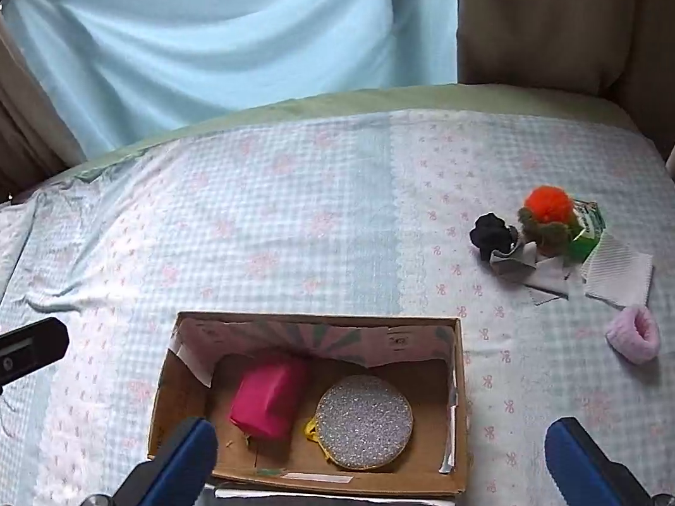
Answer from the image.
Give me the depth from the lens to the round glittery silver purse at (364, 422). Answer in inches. It's about 16 in away.
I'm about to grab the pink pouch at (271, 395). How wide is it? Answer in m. I'd say 0.07 m.
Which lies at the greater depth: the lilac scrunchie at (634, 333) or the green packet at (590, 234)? The green packet is further away.
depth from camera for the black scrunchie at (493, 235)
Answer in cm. 47 cm from the camera.
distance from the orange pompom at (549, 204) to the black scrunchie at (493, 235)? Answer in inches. I get 4 in.
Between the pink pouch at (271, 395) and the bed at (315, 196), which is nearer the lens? The pink pouch is the nearer one.
